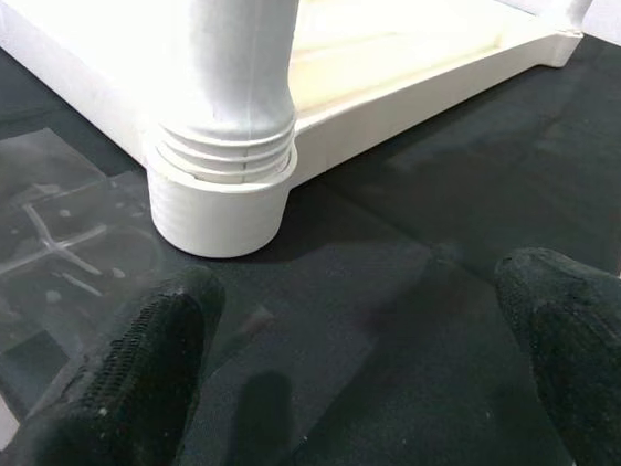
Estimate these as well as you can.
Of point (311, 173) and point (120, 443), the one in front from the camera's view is point (120, 443).
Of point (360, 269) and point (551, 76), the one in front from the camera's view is point (360, 269).
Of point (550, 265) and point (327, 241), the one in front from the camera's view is point (550, 265).
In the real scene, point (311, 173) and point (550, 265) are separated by 15.1 centimeters, point to point.
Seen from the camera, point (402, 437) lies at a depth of 13.7 centimeters.
